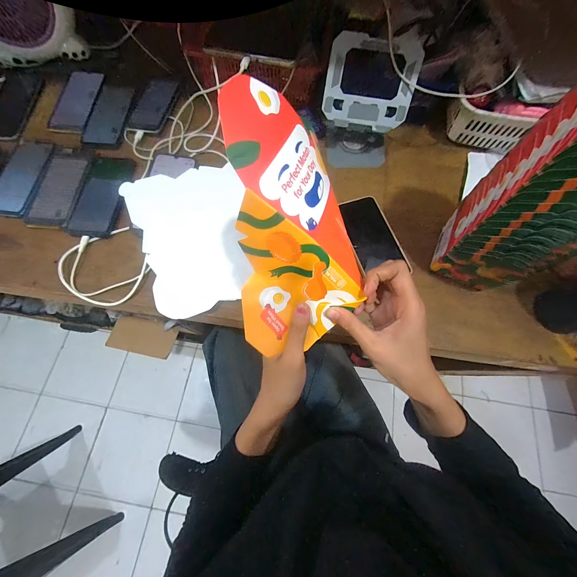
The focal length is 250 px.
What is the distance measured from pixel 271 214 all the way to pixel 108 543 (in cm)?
132.3

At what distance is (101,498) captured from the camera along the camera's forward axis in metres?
0.916

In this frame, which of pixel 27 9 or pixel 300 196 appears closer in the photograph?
pixel 300 196

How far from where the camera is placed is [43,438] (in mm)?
1011

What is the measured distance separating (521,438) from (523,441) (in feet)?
0.039

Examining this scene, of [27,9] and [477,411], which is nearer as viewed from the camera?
[27,9]

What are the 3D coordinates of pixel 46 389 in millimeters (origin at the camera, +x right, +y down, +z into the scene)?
(-1026, 430, 1059)

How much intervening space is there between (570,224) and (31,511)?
161.7 centimetres

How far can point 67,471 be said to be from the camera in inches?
37.76

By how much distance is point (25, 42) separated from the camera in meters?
0.504

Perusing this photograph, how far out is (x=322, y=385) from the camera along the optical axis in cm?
55.4

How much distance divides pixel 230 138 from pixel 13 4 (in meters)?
0.703

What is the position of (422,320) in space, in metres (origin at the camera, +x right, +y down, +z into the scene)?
(0.118, 0.028, 0.221)

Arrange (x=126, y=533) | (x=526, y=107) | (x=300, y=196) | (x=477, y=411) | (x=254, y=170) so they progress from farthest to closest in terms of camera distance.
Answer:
1. (x=477, y=411)
2. (x=126, y=533)
3. (x=526, y=107)
4. (x=300, y=196)
5. (x=254, y=170)

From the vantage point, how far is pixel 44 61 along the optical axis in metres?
0.533

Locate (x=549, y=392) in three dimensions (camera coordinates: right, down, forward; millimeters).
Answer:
(1117, 447, 1070)

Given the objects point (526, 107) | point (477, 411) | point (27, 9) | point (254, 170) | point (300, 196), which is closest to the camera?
point (254, 170)

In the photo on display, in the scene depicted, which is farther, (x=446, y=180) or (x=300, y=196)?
(x=446, y=180)

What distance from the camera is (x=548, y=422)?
0.974 meters

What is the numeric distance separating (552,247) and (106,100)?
77.5 cm

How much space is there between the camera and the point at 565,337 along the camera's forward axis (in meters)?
0.379

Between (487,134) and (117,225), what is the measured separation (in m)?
0.688

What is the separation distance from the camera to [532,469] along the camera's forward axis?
0.968 metres
